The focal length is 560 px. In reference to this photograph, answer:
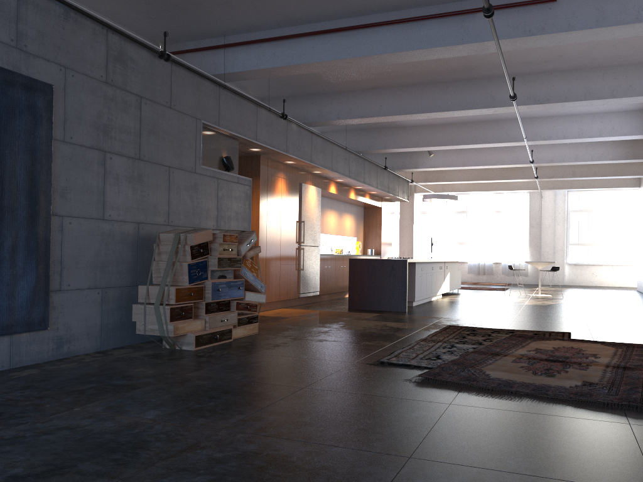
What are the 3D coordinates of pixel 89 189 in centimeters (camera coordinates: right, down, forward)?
(-252, -62, 548)

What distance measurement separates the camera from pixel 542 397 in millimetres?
3996

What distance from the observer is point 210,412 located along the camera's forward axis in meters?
3.52

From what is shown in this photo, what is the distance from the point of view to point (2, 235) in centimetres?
459

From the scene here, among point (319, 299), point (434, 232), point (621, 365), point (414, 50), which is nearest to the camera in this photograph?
point (621, 365)

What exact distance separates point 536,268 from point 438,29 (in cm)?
1746

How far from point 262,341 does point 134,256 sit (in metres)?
1.70

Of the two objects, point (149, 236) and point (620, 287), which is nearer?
point (149, 236)

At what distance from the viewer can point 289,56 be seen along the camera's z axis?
721cm

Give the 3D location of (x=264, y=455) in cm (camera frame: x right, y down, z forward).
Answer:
(-40, 101, 277)

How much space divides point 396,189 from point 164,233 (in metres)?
10.4

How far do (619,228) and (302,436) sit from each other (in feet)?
70.6

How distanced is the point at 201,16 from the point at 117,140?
2.20 metres

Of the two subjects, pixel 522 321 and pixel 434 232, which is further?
pixel 434 232

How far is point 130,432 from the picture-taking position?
3.10 meters

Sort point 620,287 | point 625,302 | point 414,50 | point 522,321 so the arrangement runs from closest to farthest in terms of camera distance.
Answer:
point 414,50 < point 522,321 < point 625,302 < point 620,287

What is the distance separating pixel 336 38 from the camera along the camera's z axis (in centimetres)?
698

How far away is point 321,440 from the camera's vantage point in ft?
9.86

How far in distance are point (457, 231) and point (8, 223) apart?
2045 cm

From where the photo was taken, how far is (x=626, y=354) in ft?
19.0

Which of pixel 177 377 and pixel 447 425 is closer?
pixel 447 425

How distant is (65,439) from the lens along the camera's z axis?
297 cm

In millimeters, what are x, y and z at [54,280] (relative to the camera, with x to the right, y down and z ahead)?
(-2670, 255, 5116)
